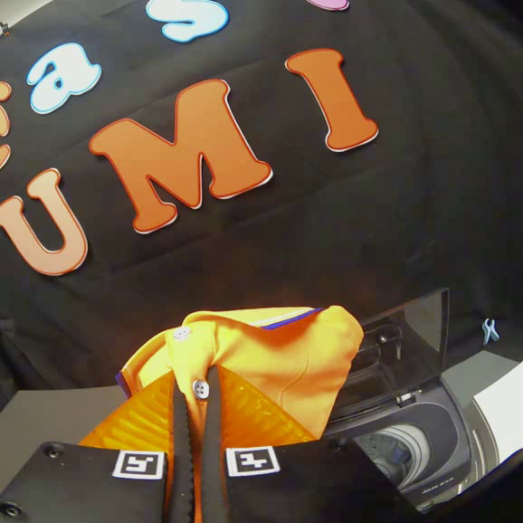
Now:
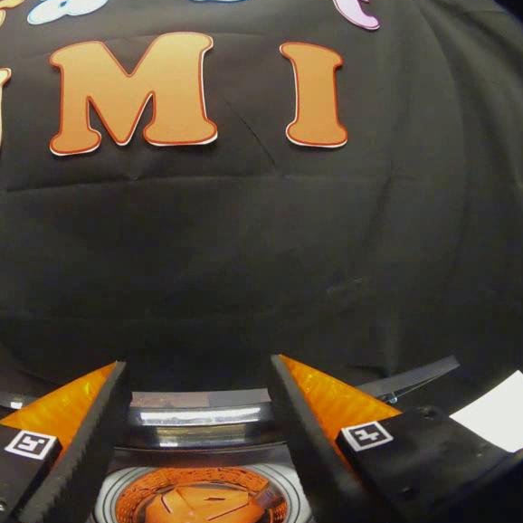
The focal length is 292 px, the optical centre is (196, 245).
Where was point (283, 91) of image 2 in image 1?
[308, 108]
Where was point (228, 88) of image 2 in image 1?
[262, 124]
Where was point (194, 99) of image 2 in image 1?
[239, 147]
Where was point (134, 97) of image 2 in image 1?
[187, 163]
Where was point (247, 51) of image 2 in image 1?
[259, 80]
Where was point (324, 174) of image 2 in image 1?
[371, 169]
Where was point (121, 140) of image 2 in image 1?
[194, 204]
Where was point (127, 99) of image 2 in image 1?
[182, 167]
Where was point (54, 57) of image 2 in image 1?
[93, 146]
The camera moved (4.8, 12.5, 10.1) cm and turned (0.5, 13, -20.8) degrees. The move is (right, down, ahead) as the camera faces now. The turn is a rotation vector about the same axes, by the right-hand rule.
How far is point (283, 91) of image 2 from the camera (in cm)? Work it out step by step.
Match in image 1: (308, 108)
Lens distortion: too large to triangulate
Estimated depth ≈ 56.4 cm
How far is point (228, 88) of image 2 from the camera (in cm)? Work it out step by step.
Match in image 1: (262, 124)
Lens distortion: too large to triangulate
Estimated depth ≈ 55.7 cm
